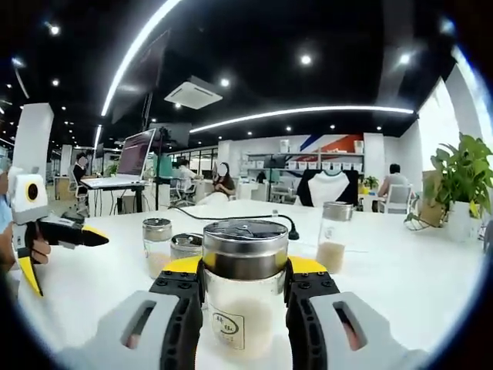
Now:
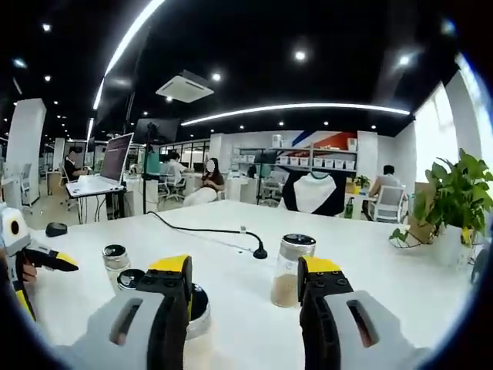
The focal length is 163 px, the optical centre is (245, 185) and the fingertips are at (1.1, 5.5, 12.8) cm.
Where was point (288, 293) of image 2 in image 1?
[335, 254]
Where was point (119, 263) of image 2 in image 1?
[160, 234]
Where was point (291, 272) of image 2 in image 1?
[330, 241]
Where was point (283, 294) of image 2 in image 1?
[330, 256]
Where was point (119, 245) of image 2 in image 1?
[161, 218]
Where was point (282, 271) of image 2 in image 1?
[323, 240]
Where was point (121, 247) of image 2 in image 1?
[165, 219]
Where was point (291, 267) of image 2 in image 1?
[330, 236]
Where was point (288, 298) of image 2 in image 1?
[334, 262]
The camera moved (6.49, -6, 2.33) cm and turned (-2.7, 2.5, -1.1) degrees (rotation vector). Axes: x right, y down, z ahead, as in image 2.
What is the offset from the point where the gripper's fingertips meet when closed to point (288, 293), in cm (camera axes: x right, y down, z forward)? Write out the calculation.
Same point in image 1: (335, 254)
Lens distortion: too large to triangulate
Depth by eye ≈ 20.8 cm
Right of the camera ≈ 6.8 cm
Down from the camera ≈ 17.0 cm
Offset = (right, down, depth) - fingertips = (6.8, 17.0, 20.8) - (1.1, 5.5, 12.8) = (5.7, 11.5, 8.0) cm
Is that point where the fingertips would close? no
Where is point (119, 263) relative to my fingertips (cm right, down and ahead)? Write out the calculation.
Same point in image 1: (160, 234)
Lens distortion: too large to triangulate
Depth by eye ≈ 16.2 cm
Right of the camera ≈ -18.3 cm
Down from the camera ≈ 11.3 cm
Offset = (right, down, depth) - fingertips = (-18.3, 11.3, 16.2) - (1.1, 5.5, 12.8) = (-19.4, 5.8, 3.4) cm
Is that point where the fingertips would close? no
